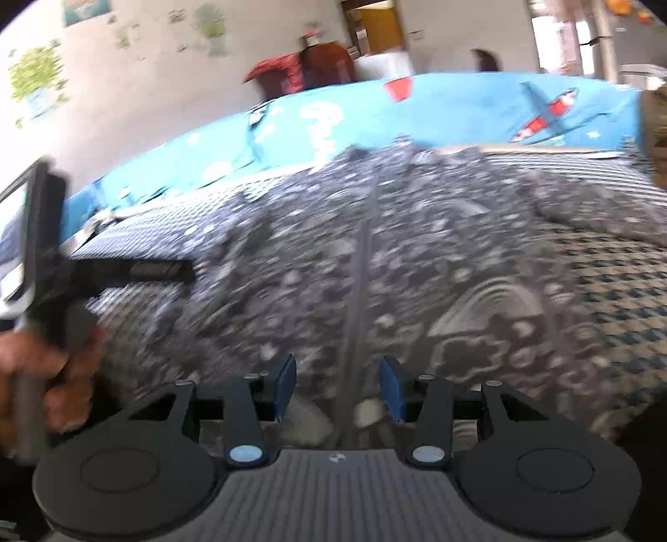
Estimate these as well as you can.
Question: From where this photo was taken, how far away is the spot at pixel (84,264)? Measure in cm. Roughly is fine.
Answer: The camera is 15cm from the spot at pixel (84,264).

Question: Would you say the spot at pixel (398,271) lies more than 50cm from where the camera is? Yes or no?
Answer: No.

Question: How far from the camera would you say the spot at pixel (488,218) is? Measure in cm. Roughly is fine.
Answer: The depth is 28cm.

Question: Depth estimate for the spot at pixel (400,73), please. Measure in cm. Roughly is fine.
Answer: The spot at pixel (400,73) sits about 161cm away.

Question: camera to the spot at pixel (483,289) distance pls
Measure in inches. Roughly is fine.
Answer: 8in.

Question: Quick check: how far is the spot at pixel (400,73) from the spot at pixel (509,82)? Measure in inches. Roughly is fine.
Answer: About 60in.

